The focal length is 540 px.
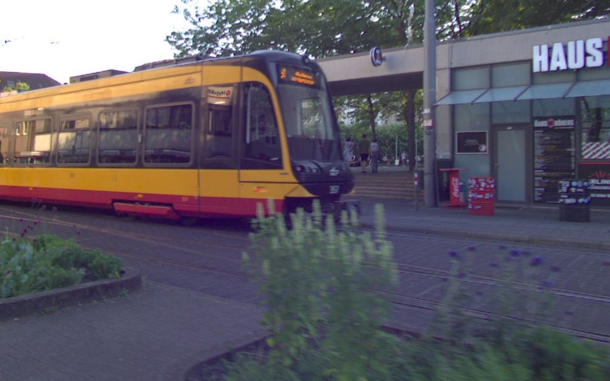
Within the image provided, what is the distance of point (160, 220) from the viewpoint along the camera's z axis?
11.5 meters

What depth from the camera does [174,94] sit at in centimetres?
1062

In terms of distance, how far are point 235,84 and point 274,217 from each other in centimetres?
250

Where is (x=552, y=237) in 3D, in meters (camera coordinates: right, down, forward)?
(3.91, 0.70, 9.31)

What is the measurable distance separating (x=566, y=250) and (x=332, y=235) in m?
3.57

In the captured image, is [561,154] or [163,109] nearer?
[163,109]

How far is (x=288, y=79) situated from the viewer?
9.25m

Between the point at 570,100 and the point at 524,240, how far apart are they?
6.96 meters

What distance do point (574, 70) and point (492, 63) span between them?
6.65 ft

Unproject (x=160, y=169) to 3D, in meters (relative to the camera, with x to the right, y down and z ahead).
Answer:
(-3.00, -0.42, 10.82)

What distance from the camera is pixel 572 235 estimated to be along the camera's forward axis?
30.7 ft

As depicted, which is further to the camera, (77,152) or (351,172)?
(77,152)

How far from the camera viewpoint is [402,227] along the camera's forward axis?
1078cm

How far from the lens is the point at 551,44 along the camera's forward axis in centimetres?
1475

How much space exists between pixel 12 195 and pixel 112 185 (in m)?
4.77

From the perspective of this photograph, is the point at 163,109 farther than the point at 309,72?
Yes

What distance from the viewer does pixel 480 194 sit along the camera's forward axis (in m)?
13.5

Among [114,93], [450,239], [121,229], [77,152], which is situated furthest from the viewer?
[77,152]

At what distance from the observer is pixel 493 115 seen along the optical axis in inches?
620

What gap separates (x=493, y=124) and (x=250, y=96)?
7.62 metres

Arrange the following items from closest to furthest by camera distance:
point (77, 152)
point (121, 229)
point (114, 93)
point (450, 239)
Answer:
point (450, 239) < point (121, 229) < point (114, 93) < point (77, 152)

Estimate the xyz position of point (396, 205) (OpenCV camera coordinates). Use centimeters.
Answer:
(271, 40, 1684)

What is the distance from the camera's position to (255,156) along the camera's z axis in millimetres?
9454
